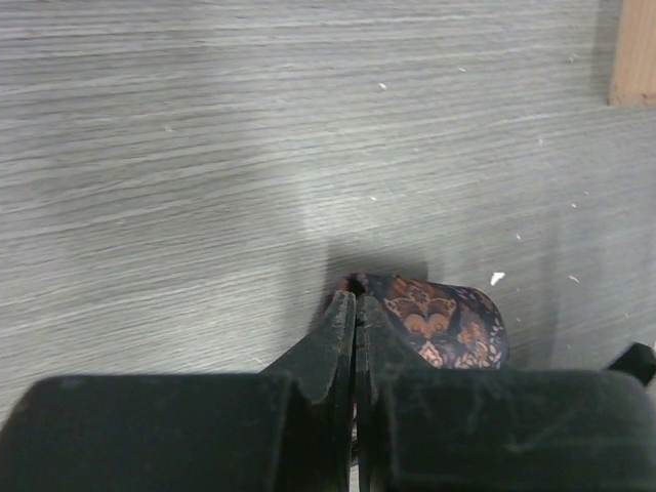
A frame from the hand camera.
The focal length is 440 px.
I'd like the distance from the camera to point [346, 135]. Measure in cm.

20.6

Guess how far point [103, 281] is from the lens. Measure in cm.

19.0

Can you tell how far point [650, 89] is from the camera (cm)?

22.4

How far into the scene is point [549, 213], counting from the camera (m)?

0.258

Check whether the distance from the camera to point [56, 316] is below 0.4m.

yes

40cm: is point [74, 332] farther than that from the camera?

no

